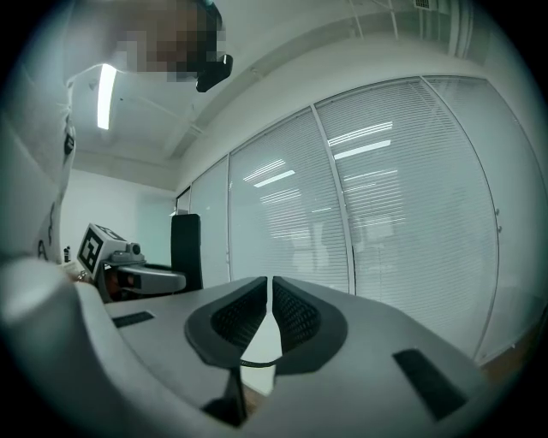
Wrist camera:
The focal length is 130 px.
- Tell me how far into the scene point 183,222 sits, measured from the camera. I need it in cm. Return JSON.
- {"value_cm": 17.3}
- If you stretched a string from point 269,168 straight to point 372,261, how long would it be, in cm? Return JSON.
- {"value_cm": 102.6}
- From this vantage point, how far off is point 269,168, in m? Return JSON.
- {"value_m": 1.097}
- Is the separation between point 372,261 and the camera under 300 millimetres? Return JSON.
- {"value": false}
